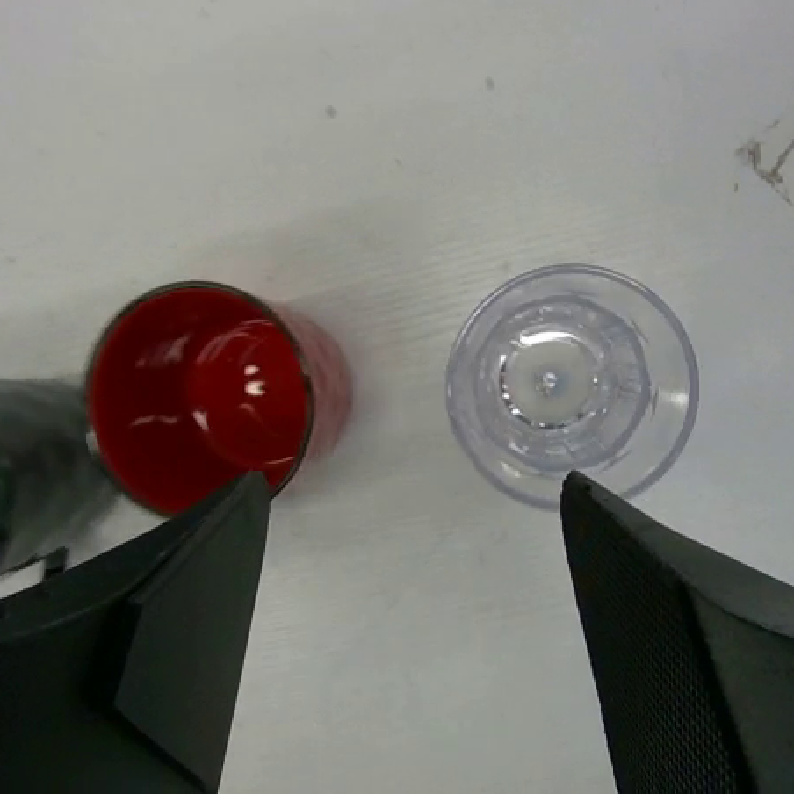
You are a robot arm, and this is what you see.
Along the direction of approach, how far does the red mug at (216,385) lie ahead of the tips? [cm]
12.4
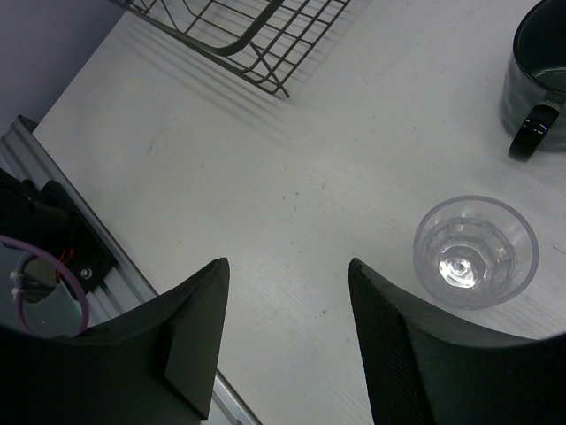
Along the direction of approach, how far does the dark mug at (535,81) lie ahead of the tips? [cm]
13.2
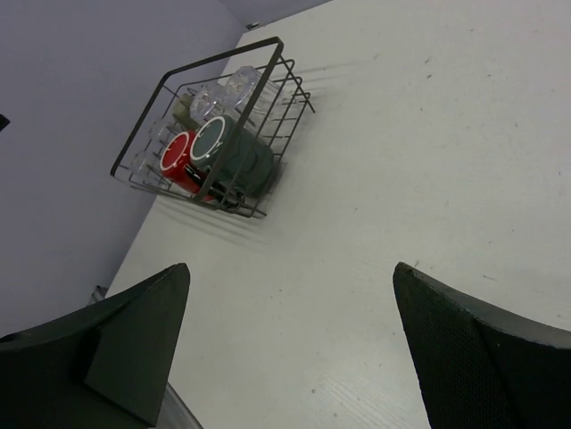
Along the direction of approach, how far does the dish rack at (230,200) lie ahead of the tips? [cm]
24.7
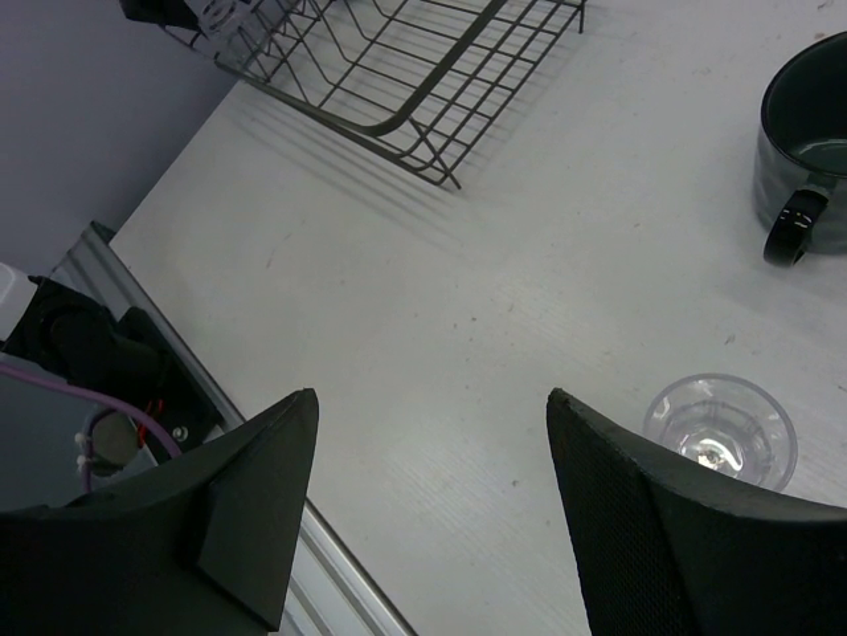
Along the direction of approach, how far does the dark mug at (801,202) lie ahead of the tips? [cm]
12.7
